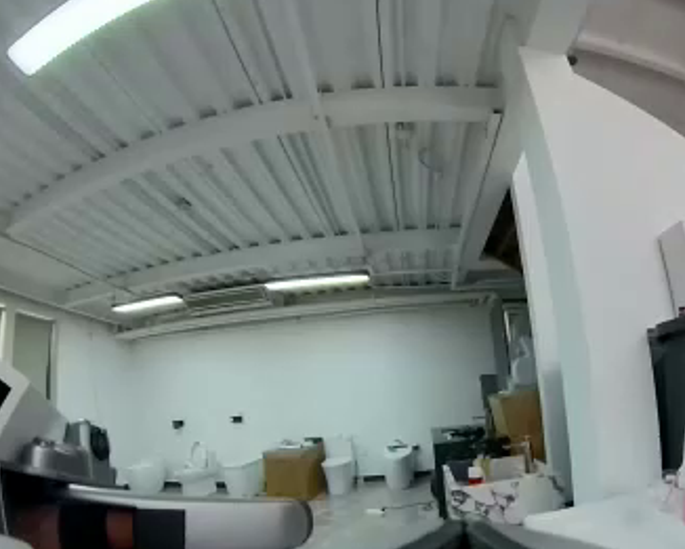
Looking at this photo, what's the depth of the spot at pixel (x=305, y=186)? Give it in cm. 281.6
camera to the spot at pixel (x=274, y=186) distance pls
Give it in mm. 2797
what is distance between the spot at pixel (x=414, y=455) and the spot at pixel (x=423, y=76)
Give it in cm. 408.0
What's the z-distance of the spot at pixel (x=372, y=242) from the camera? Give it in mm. 3442
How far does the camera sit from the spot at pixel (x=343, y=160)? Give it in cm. 253.5
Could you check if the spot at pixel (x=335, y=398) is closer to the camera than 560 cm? yes
